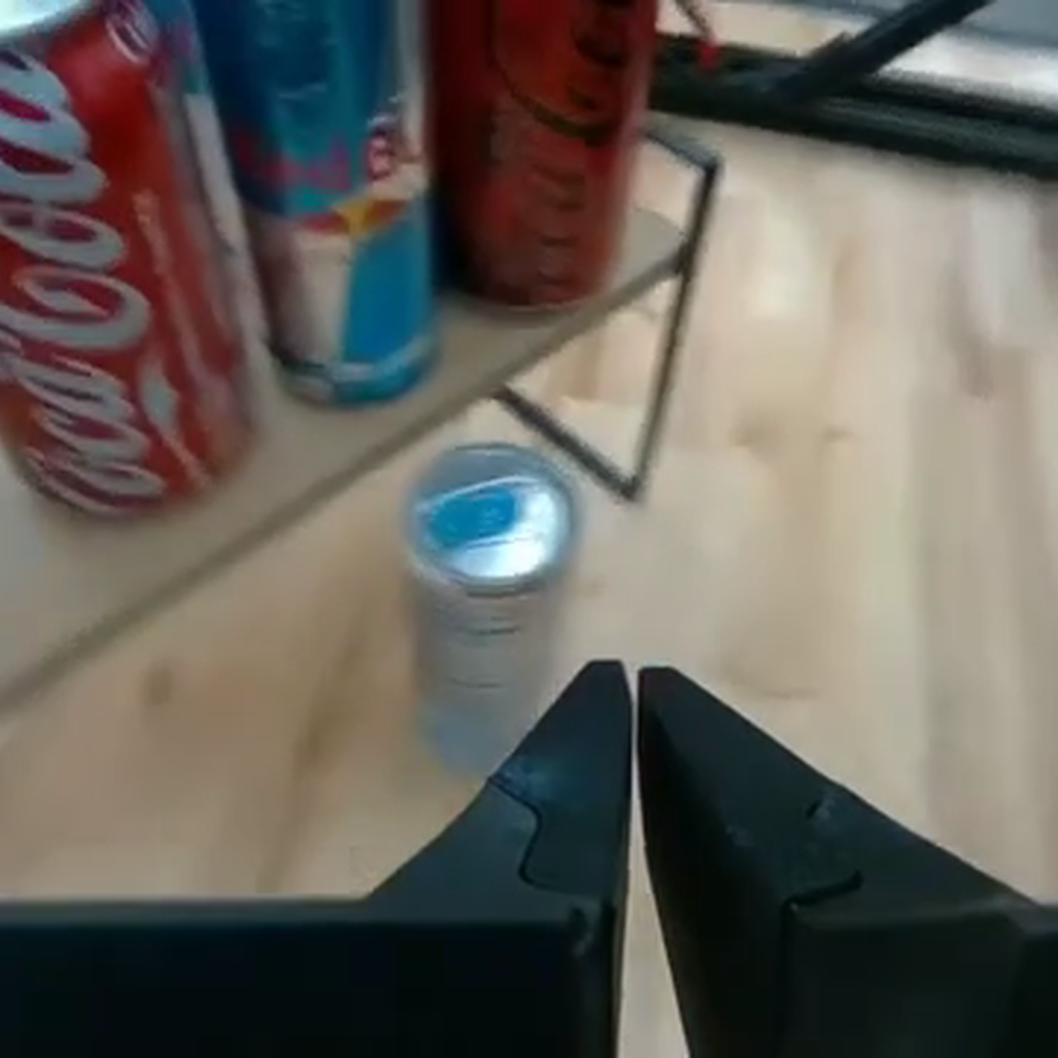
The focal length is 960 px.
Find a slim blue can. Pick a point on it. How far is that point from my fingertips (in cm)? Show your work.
Where the fingertips would meet: pixel (634, 704), depth ≈ 11.0 cm
Slim blue can: pixel (312, 60), depth ≈ 19.3 cm
Ahead = object depth - fingertip depth = 19.3 - 11.0 = 8.3 cm
Right of the fingertips ≈ -5.8 cm
Down from the fingertips ≈ -11.7 cm
Distance = √(ahead² + right² + down²) = √(8.3² + (-5.8)² + (-11.7)²) = 15.5 cm
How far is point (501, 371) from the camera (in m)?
0.292
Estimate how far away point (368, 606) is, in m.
0.401
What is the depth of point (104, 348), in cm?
19.8
